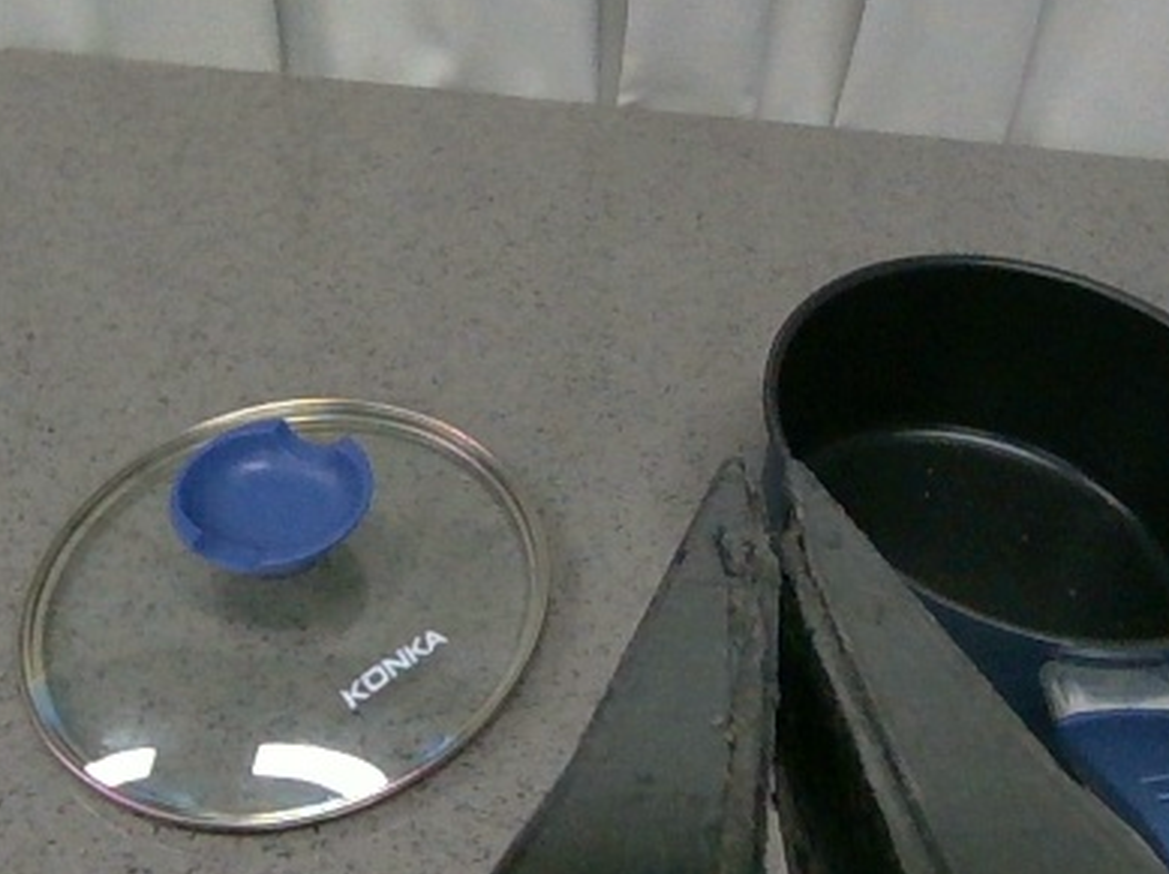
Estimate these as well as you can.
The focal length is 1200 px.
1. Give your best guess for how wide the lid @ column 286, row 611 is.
Maybe 0.167 m.
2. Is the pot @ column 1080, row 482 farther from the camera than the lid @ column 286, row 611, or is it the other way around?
It's the pot.
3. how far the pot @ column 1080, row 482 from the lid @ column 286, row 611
Best guess: 0.294 m.
